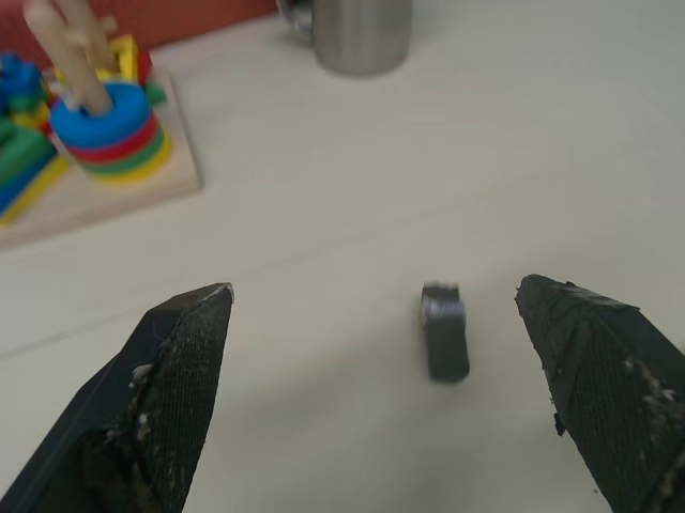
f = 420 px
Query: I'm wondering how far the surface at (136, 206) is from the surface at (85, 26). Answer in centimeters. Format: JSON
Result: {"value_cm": 10.8}
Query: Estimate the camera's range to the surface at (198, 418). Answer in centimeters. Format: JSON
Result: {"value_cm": 7.8}
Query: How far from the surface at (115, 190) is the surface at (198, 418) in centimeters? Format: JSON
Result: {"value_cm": 20.6}
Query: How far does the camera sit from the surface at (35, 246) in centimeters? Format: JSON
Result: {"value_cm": 23.6}
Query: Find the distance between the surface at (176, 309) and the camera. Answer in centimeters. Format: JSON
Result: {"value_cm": 7.8}
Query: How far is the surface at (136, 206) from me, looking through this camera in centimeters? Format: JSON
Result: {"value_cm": 24.4}
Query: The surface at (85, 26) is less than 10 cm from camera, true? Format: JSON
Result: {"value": false}
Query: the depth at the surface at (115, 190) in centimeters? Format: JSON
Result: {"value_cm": 24.1}
